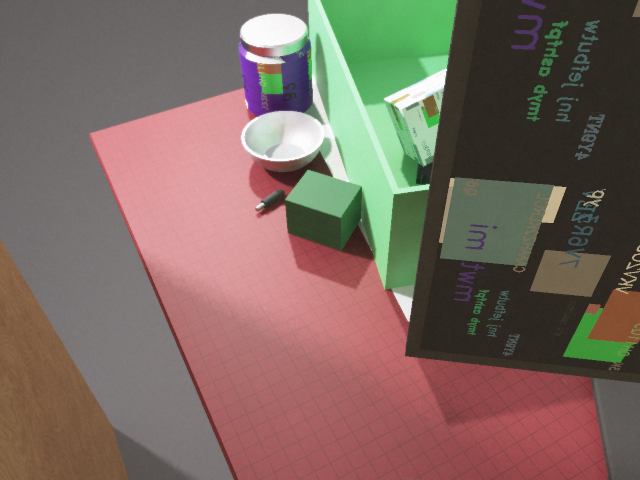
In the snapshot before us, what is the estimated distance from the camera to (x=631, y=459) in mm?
431

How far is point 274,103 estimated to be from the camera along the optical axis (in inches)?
28.28

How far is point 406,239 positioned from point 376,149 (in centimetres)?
8.1

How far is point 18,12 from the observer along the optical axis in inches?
95.40

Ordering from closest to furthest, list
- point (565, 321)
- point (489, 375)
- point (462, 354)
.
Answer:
1. point (565, 321)
2. point (462, 354)
3. point (489, 375)

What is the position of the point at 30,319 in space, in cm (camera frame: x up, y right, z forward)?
(-10.3, -37.6, 77.4)

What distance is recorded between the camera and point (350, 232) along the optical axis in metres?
0.600

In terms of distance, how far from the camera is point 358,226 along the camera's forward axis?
0.614 meters

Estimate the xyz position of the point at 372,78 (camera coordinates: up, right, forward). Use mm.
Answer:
(217, 71, 801)

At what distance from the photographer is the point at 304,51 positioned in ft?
2.275

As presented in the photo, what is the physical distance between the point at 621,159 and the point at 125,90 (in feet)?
6.450

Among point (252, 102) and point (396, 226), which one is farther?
point (252, 102)

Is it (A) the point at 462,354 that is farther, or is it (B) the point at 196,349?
(B) the point at 196,349

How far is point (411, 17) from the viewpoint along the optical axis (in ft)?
2.607

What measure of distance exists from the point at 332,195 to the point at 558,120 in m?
0.331

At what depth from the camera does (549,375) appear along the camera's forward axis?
491 millimetres

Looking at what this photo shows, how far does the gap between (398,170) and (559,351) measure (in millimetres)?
331
